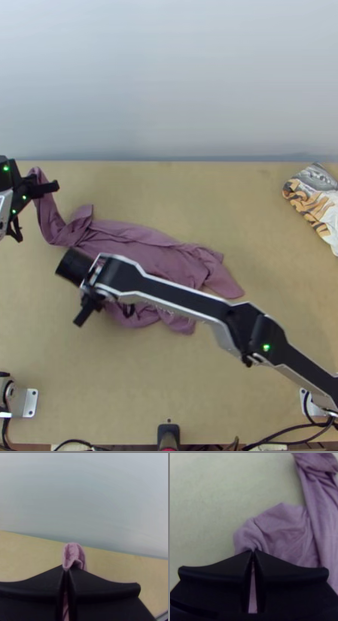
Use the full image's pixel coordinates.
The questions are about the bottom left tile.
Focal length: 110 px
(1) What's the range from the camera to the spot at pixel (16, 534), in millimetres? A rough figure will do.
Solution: 344 mm
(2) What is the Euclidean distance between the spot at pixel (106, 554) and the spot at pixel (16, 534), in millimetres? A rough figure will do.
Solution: 345 mm
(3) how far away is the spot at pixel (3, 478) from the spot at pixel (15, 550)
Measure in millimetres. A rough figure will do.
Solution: 237 mm
